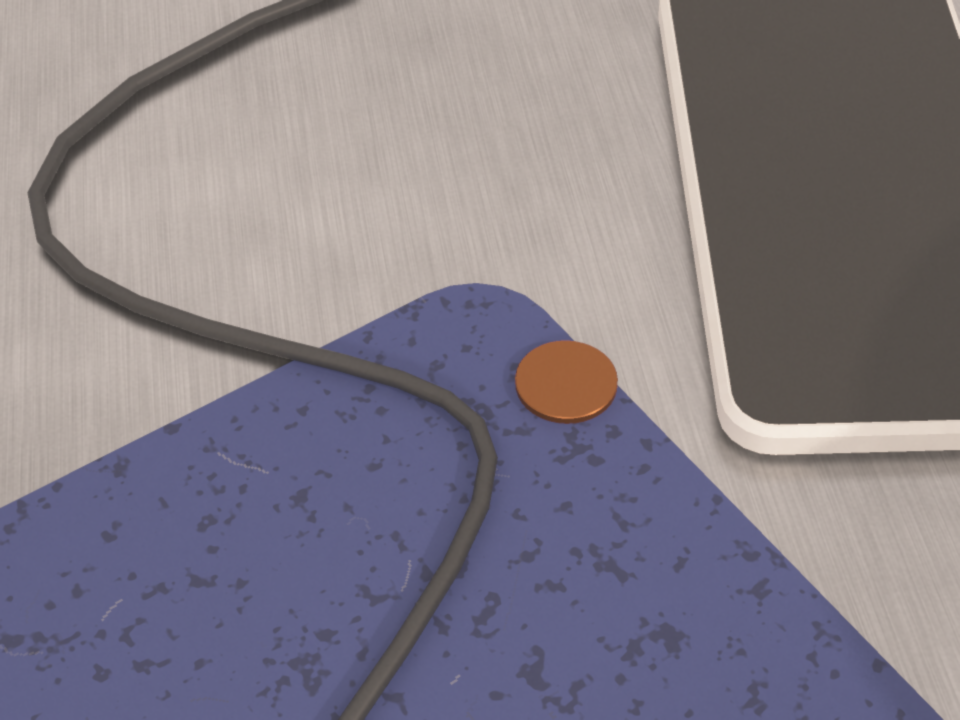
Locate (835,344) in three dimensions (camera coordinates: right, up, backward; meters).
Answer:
(0.069, 0.003, -0.317)

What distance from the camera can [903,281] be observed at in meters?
0.328

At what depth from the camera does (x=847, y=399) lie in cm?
30.8

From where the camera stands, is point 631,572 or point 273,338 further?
point 273,338

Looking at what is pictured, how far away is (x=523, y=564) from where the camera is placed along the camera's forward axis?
0.295 m

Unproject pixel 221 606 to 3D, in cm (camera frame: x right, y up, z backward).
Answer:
(-4.6, -4.3, -29.0)

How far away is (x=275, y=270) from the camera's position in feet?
1.130

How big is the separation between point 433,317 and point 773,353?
0.069 metres

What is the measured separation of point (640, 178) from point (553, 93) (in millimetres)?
34

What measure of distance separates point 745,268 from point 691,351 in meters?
0.020

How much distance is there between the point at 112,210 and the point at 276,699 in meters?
0.128

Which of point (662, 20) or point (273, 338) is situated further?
point (662, 20)

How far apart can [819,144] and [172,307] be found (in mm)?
142

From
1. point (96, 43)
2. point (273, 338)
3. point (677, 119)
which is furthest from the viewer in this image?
point (96, 43)

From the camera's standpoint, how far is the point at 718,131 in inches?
14.11

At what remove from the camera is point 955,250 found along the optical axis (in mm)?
333

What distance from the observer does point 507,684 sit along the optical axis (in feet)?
0.915

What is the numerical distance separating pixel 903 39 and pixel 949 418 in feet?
0.369

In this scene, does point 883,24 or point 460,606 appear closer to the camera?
point 460,606

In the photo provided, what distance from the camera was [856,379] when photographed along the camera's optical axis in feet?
1.022

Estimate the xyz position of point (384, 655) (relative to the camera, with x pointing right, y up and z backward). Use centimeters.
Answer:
(-1.6, -5.0, -27.9)

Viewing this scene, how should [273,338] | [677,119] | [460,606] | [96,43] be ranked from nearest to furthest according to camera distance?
[460,606], [273,338], [677,119], [96,43]

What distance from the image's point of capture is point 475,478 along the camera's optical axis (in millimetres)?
304
